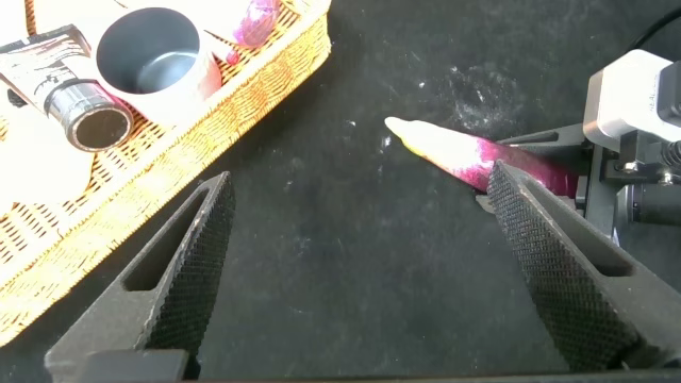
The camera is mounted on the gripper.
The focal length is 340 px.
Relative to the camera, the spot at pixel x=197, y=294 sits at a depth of 8.4 centimetres.
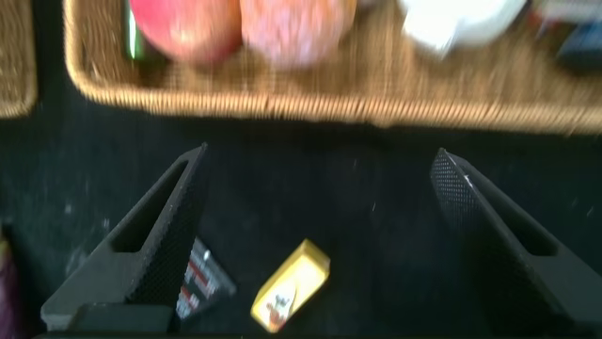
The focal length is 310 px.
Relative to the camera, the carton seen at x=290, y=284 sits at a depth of 22.9 centimetres.
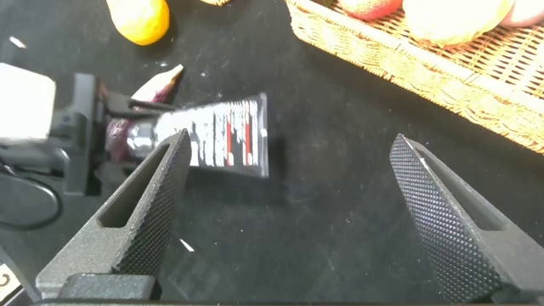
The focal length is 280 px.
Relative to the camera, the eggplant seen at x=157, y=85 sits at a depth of 33.8 centimetres.
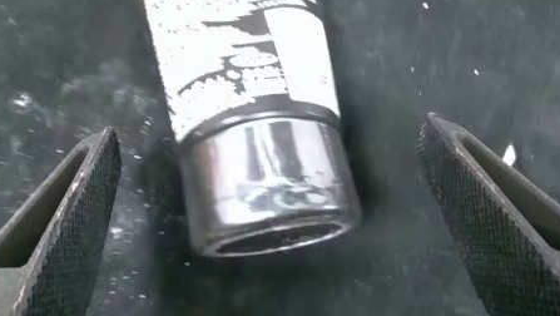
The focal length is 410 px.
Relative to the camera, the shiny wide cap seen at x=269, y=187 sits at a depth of 9.9 centimetres.
